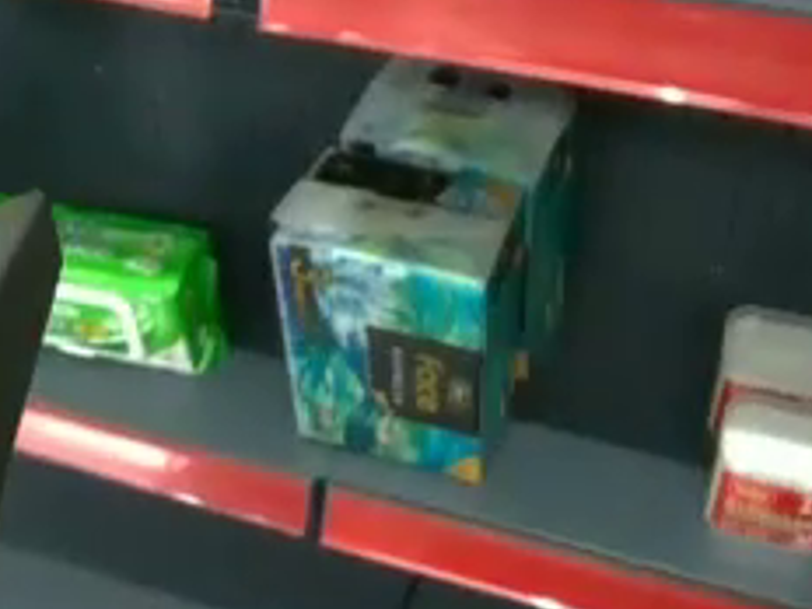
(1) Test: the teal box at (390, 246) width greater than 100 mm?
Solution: yes
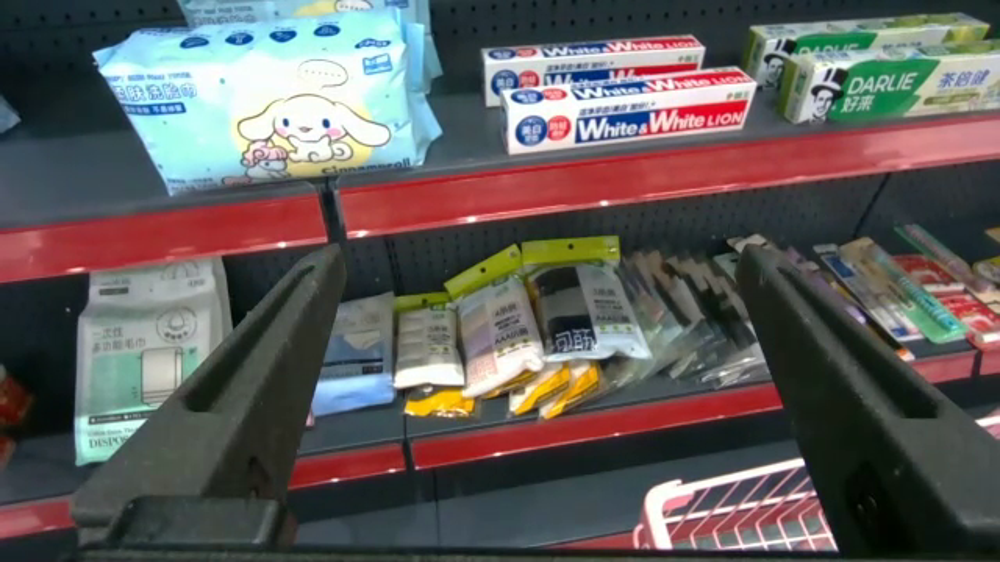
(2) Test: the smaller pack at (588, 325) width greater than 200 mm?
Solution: no
